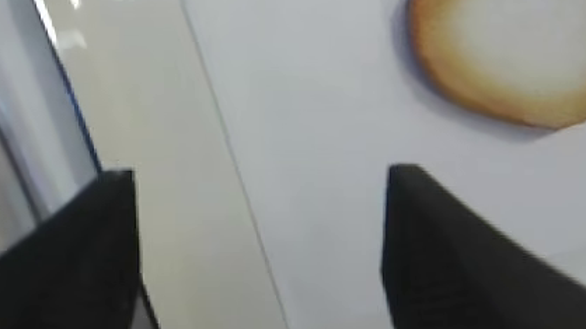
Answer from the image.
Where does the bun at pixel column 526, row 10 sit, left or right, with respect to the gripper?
I'm going with right.
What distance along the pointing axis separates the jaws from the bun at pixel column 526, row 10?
That'd be 18.1 cm.
